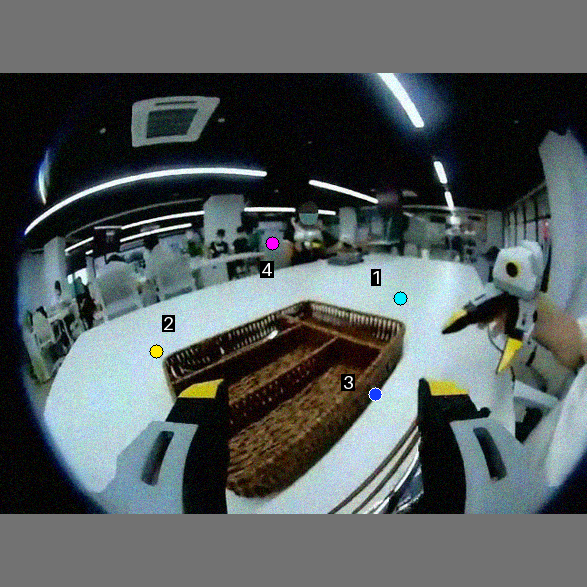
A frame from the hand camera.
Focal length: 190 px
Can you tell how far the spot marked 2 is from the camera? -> about 13 in
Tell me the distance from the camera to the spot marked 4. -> about 63 in
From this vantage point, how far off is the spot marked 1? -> about 22 in
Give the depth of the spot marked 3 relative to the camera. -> about 9 in
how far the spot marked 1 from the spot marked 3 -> about 16 in
